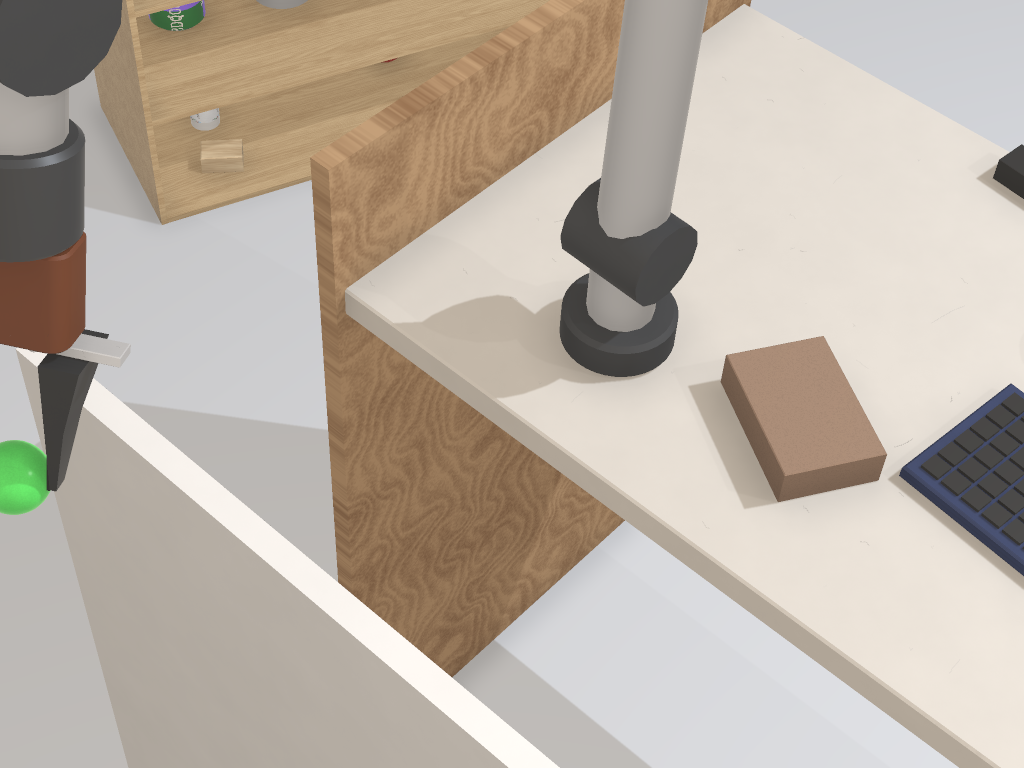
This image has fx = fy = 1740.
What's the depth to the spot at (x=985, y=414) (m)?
1.32 meters, roughly.
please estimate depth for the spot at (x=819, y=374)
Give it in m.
1.32 meters or so.
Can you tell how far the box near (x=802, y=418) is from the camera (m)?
1.29 meters.
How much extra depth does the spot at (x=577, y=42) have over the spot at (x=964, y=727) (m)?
It's 0.30 meters farther away.
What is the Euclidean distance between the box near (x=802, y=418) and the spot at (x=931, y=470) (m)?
Somewhere around 0.10 meters.
